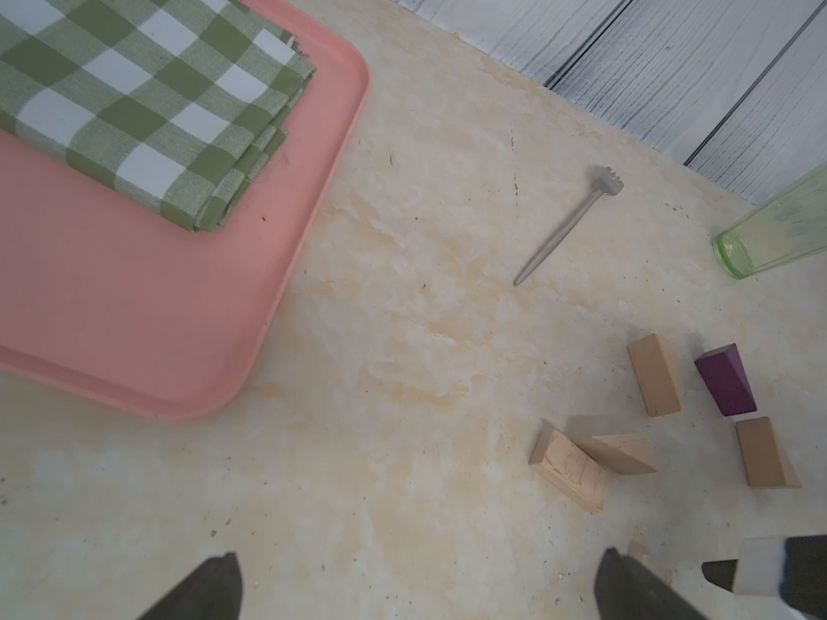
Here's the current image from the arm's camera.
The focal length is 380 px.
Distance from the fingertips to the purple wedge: 39.9 cm.
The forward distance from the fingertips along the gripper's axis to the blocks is 21.5 cm.
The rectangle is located 21.7 cm from the end effector's fingertips.
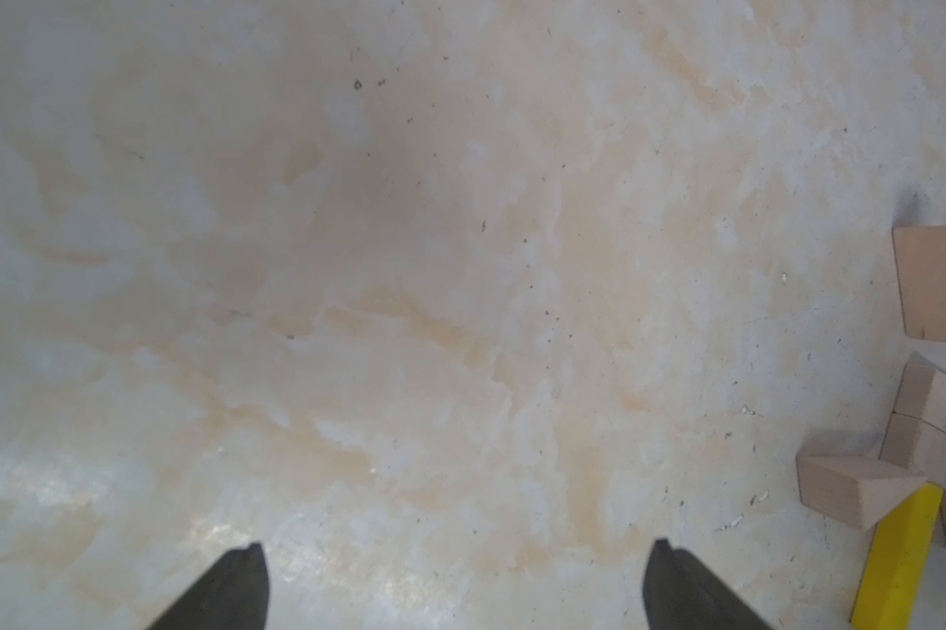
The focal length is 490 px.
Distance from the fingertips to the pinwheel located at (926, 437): 33.0 cm.
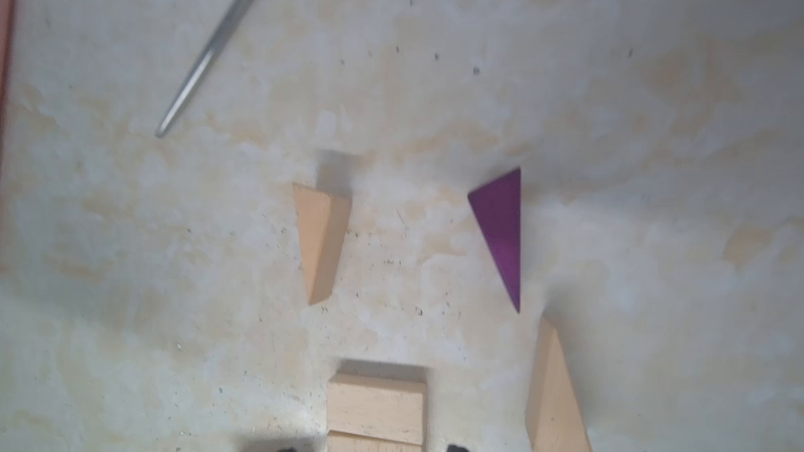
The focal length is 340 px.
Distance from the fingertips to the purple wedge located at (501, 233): 10.4 cm.
